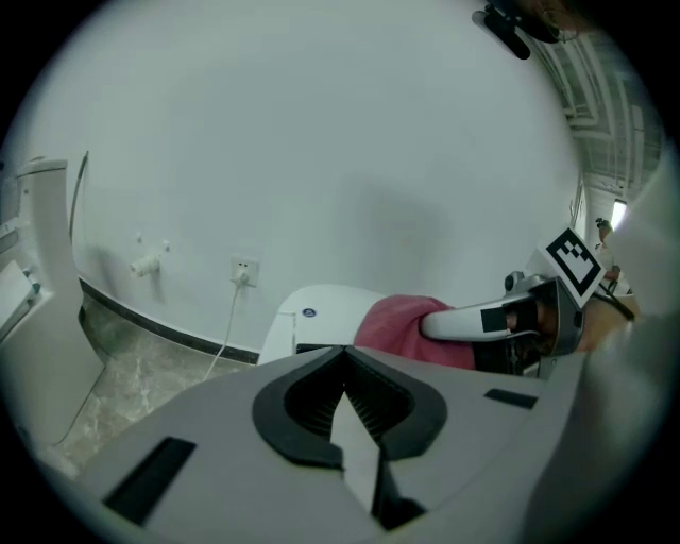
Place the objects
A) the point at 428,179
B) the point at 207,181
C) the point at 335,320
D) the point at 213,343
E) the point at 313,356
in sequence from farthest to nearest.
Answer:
the point at 213,343, the point at 428,179, the point at 207,181, the point at 335,320, the point at 313,356

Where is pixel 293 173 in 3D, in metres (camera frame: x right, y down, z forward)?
(-0.116, -0.240, 0.354)

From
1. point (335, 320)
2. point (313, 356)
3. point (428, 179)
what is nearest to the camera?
point (313, 356)

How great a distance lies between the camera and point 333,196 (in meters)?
0.390

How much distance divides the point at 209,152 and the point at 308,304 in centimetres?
46.1

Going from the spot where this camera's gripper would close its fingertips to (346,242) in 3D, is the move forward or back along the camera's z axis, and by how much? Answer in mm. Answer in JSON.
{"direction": "forward", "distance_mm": 334}

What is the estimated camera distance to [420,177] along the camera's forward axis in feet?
1.306

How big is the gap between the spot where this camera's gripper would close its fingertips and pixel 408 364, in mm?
43

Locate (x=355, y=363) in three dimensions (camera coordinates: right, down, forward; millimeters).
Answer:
(9, 57, 90)

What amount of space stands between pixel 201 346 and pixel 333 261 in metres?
0.654

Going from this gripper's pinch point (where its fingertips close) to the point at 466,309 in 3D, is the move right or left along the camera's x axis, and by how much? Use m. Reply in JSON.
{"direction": "right", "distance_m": 0.100}

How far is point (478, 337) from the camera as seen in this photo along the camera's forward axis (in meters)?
0.104

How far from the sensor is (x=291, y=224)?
40.2 centimetres

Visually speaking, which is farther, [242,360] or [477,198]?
[242,360]

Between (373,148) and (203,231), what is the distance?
51.2 centimetres

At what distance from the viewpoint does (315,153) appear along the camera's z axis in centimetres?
34.1

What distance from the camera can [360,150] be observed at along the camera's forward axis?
0.352m

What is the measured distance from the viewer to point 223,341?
1.699ft

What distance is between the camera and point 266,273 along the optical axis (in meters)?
0.440

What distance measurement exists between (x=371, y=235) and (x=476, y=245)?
1.510 ft

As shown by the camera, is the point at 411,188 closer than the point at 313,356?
No

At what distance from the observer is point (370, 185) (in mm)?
392

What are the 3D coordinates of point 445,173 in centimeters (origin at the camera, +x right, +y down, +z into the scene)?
(32.5, -30.1, 40.0)

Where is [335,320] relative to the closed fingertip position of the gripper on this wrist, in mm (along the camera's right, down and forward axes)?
(-16, 25, 135)

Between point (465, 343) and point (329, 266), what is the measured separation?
1.237ft

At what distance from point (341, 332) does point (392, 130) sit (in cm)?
49.8

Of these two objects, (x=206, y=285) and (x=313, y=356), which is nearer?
(x=313, y=356)
